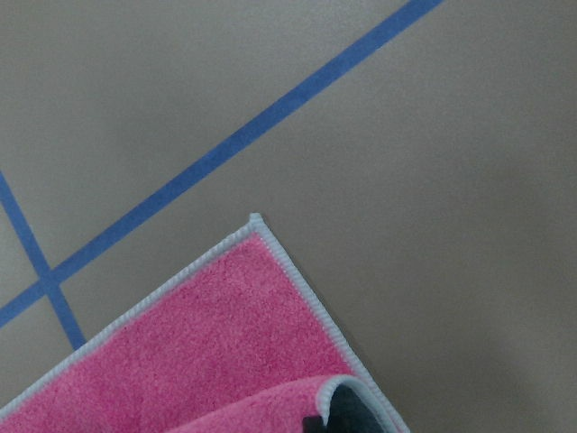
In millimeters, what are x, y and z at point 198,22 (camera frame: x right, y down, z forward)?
(-50, -107, 231)

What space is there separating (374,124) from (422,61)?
37 mm

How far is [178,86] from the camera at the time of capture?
233mm

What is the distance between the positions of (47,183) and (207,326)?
0.13 metres

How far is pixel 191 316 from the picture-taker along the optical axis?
0.23 meters

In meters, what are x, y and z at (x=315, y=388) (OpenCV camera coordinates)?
(0.011, 0.068, 0.163)

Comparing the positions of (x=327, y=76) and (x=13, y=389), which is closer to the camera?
(x=327, y=76)

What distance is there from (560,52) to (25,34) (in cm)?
30.0

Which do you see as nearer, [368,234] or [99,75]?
[368,234]

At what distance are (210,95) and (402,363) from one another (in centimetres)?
17.0

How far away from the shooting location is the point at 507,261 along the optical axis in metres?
0.19

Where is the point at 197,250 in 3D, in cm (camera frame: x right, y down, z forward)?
(-4.9, 1.9, 22.7)

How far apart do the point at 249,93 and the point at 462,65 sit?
0.349 feet

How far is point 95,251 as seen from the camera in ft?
0.80

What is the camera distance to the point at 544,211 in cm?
18.6

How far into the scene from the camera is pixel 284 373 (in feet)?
0.69

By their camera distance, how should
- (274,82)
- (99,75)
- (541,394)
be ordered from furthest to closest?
1. (99,75)
2. (274,82)
3. (541,394)

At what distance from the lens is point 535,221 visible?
18.7 centimetres

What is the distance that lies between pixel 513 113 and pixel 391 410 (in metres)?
0.15

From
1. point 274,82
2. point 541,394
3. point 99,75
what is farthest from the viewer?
point 99,75

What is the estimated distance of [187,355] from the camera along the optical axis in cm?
22.4

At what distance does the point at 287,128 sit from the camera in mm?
217
